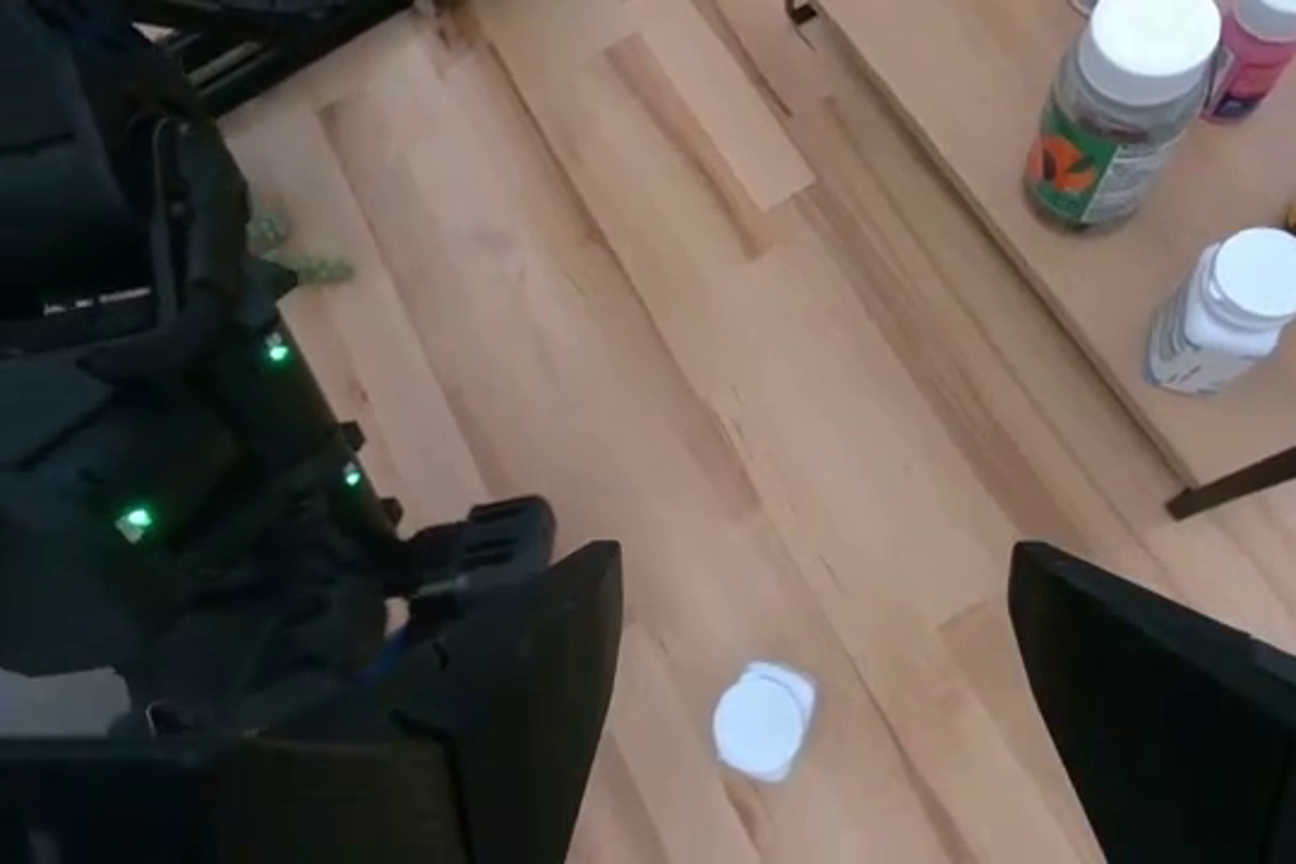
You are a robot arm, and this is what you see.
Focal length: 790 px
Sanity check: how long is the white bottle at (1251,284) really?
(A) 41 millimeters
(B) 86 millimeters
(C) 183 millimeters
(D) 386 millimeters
(B)
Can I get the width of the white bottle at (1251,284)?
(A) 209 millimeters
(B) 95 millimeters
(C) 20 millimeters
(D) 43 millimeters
(D)
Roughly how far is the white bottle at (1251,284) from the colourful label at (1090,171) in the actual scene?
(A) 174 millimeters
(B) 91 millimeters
(B)
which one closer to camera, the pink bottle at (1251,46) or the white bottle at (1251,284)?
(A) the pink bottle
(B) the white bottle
(B)
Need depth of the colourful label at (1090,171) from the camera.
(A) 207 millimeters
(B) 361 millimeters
(B)
